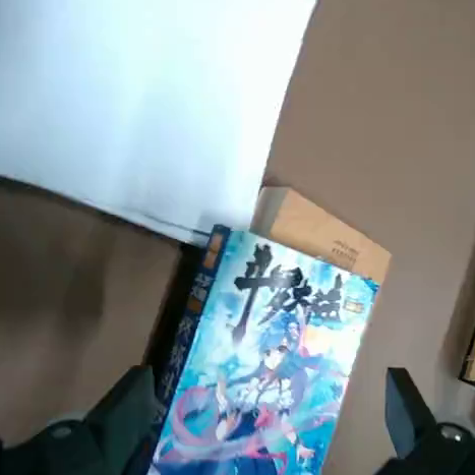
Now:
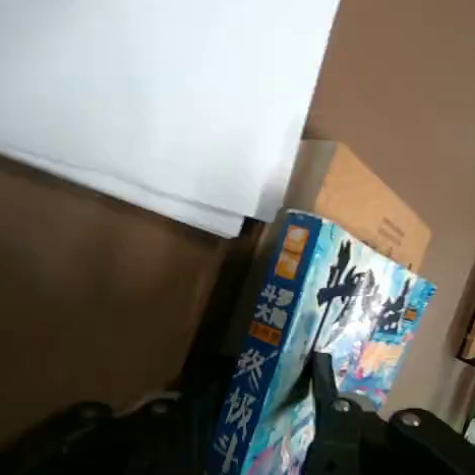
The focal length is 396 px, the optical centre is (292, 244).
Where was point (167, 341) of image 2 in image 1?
[172, 320]
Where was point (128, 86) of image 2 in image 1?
[147, 165]
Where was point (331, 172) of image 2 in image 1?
[282, 208]
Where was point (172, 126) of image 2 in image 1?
[172, 185]
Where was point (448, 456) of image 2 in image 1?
on the gripper
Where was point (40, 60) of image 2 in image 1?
[102, 157]
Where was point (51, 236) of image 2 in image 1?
[104, 248]
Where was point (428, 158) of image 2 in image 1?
[387, 194]
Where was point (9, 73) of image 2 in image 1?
[88, 165]
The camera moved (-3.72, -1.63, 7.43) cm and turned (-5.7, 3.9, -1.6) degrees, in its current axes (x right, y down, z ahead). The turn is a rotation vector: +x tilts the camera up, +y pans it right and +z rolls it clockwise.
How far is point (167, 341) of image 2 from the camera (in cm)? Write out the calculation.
In image 1: (172, 320)
Lens distortion: small
Without the rotation = (172, 320) rotated by (5.7, -3.9, 1.6) degrees = (142, 277)
Disparity in y = 277 - 341 = -64 px
Pixels from centre = 277 - 244 = 33 px
Depth = (focal length × move down - pixels from centre × move ahead) / disparity = (396 × (-1.63) - 33 × 7.43) / (-64) = (-645.48 - 245.19) / (-64) = -890.67 / (-64) = 13.9 cm
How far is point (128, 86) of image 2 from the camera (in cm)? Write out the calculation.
In image 1: (147, 165)
Lens distortion: small
Without the rotation = (147, 165) rotated by (5.7, -3.9, 1.6) degrees = (114, 115)
Disparity in y = 115 - 86 = 29 px
Pixels from centre = 115 - 244 = -129 px
Depth = (focal length × move down - pixels from centre × move ahead) / disparity = (396 × (-1.63) - (-129) × 7.43) / 29 = (-645.48 - (-958.47)) / 29 = 312.99 / 29 = 10.8 cm
